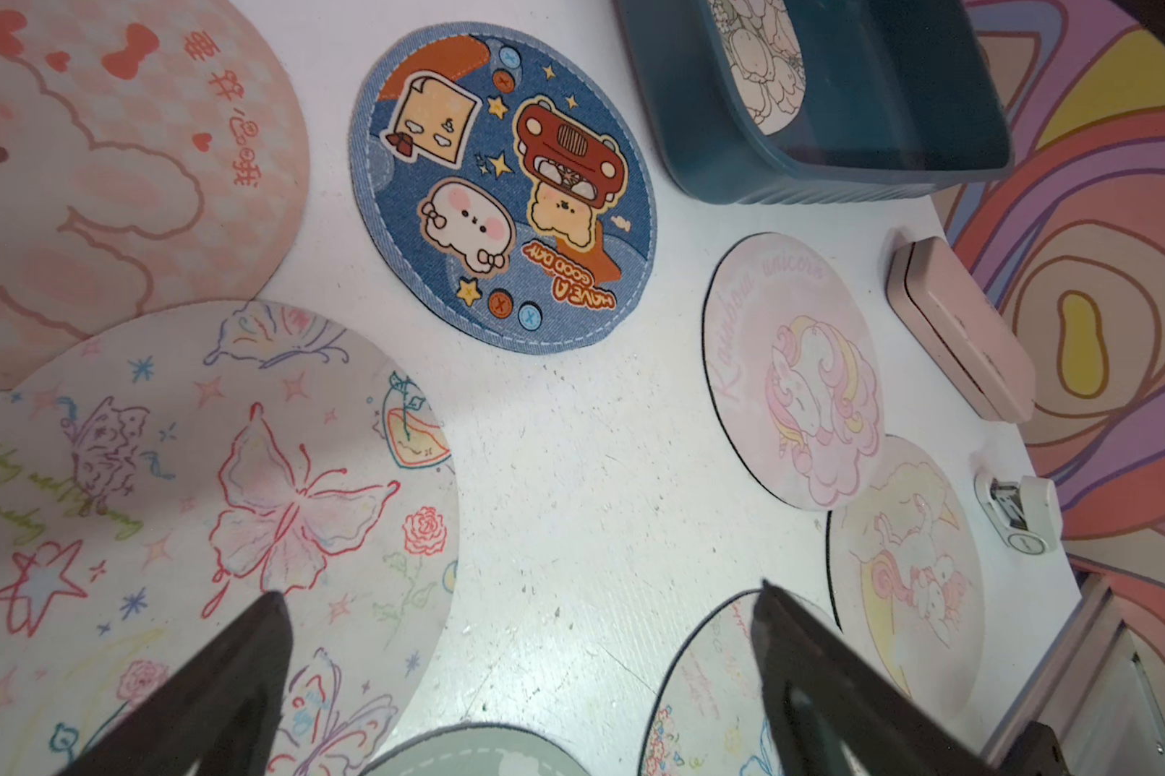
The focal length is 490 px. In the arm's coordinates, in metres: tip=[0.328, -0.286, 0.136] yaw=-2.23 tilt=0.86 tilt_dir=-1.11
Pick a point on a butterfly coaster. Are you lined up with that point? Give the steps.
Butterfly coaster: at (181, 518)
Going straight down, the gripper lands at: (380, 555)
Offset right in the picture ~ -0.071 m
Offset up in the picture ~ 0.015 m
Picture right, in the arm's axes = (cos(yaw), sin(yaw)) = (cos(-2.23), sin(-2.23)) = (-0.612, -0.790)
Picture up, in the arm's axes = (-sin(yaw), cos(yaw)) = (0.790, -0.612)
Move = offset right * picture right + offset up * picture up = -0.071 * (-0.612, -0.790) + 0.015 * (0.790, -0.612) = (0.055, 0.047) m
Target = tip + move = (0.328, -0.286) + (0.055, 0.047) = (0.383, -0.239) m
Length of the move = sqrt(0.055**2 + 0.047**2) = 0.072 m
Lined up (within 0.02 m)? 0.072 >= 0.02, so no
